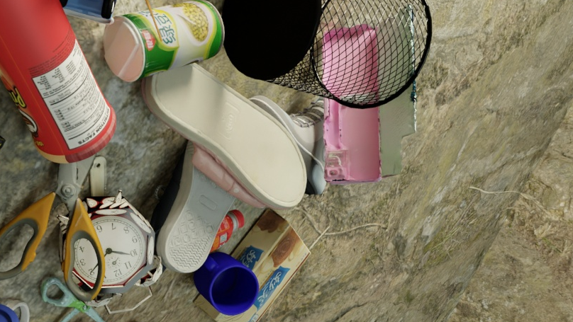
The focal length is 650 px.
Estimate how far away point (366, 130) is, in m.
0.877
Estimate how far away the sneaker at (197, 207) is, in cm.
86.1
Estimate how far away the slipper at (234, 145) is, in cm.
80.6
